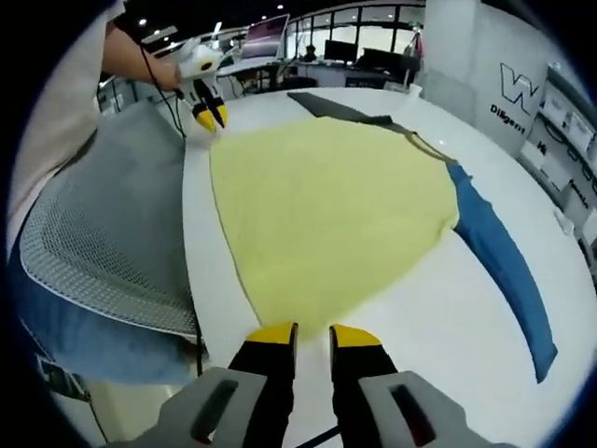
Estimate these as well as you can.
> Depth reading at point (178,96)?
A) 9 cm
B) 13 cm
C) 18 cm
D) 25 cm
D
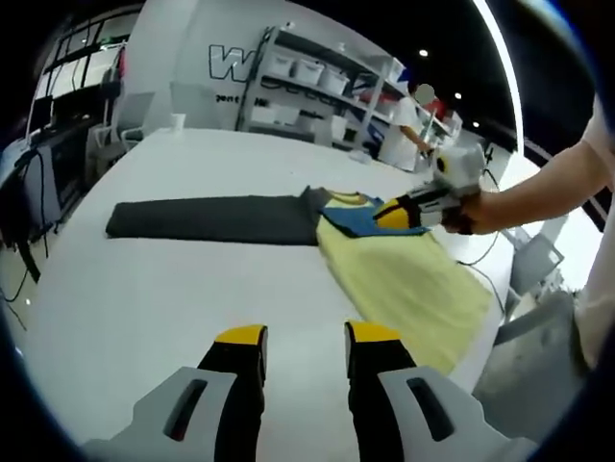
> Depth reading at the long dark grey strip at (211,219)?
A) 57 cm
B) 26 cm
B
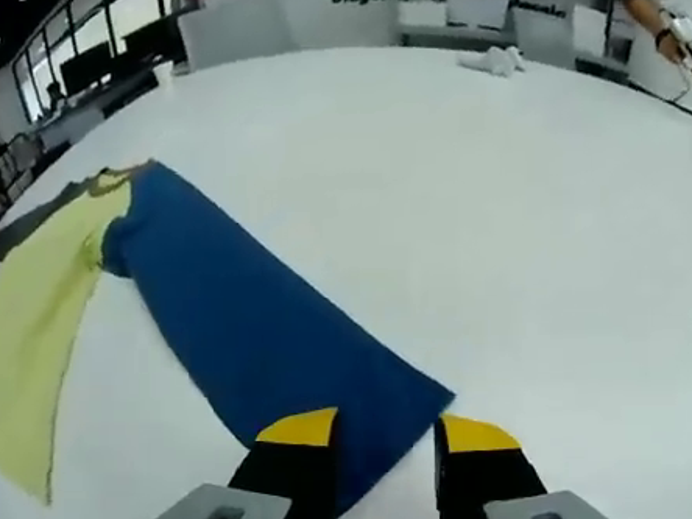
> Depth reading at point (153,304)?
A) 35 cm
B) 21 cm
B
